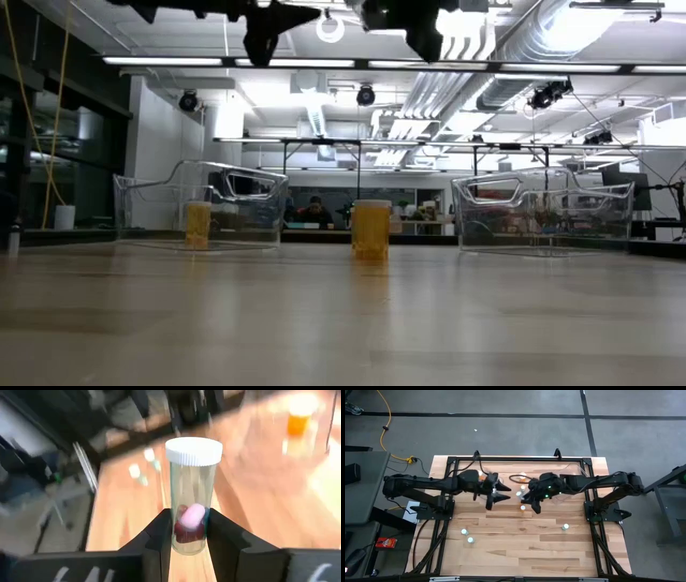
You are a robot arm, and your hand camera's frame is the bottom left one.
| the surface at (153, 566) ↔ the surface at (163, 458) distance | 19 inches |
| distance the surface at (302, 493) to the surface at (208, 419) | 13 inches |
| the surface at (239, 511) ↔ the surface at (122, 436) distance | 20 inches |
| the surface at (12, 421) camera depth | 81 inches |
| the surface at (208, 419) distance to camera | 21 inches |
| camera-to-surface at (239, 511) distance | 14 inches |
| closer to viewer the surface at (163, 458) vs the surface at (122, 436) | the surface at (163, 458) |
